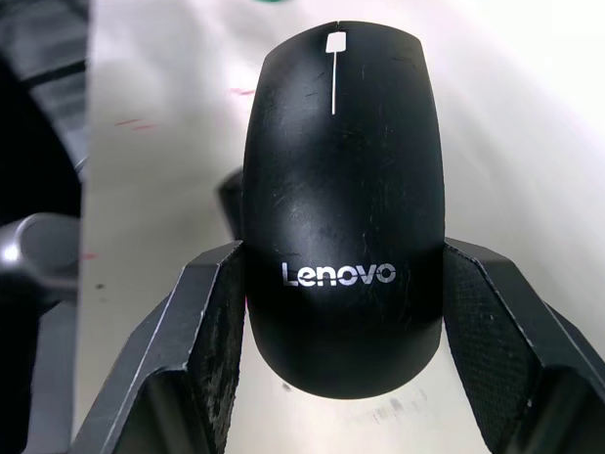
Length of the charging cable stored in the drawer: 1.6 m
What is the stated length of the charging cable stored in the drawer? 1.6 m
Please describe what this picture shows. A black Lenovo computer mouse is held between two dark gripper fingers above a pale, marked surface.
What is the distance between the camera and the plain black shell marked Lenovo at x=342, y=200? 85 mm.
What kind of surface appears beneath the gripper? It is a pale, glossy surface with some reddish marks on it.
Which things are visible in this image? Computer mouse, gripper fingers, pale tabletop
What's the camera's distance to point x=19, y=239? 375 mm.
